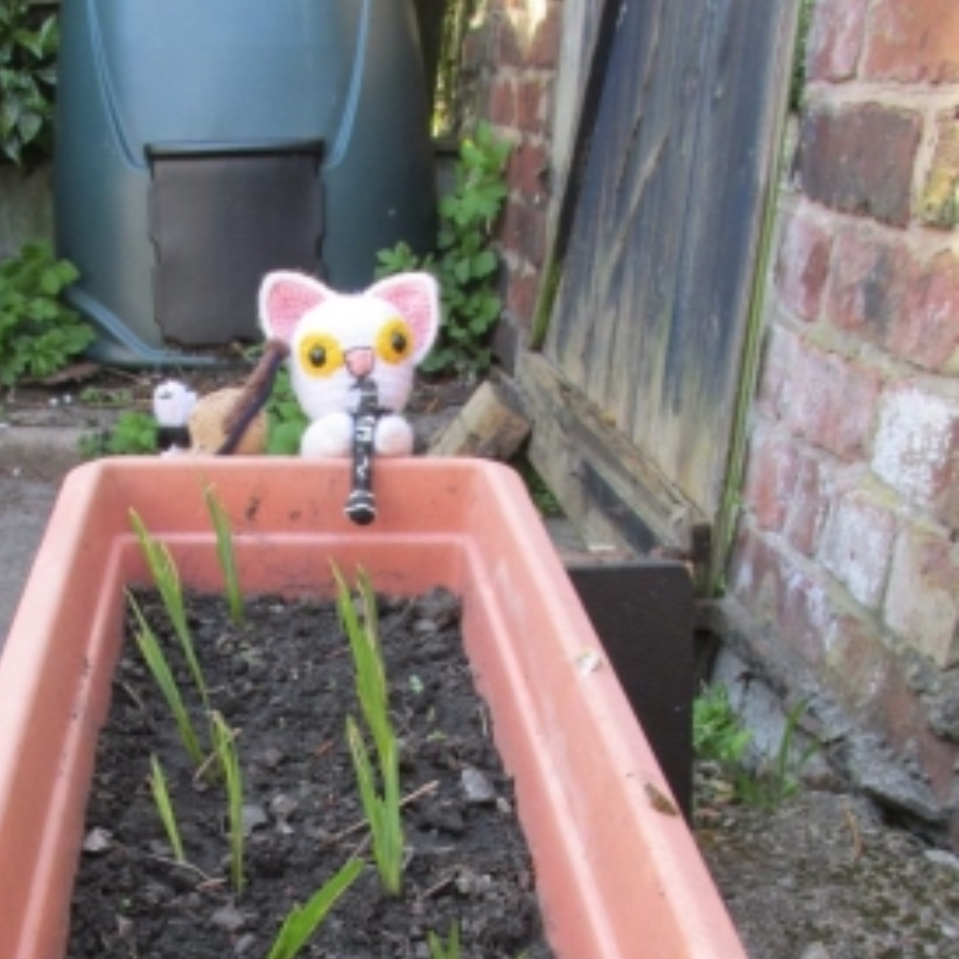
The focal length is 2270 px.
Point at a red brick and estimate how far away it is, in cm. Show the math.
Pixel: (862, 159)
Edge pixels: (803, 127), (908, 187)
Apparent size = sqrt((908 - 803)^2 + (187 - 127)^2) = 121 px
Physical size ≈ 13.0 cm
Distance from the camera = focal length * physical size / apparent size = 2270 * 13.0 / 121 = 243.9 cm
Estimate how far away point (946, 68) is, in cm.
224.1
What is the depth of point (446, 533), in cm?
226.5
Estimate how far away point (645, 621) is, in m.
2.268
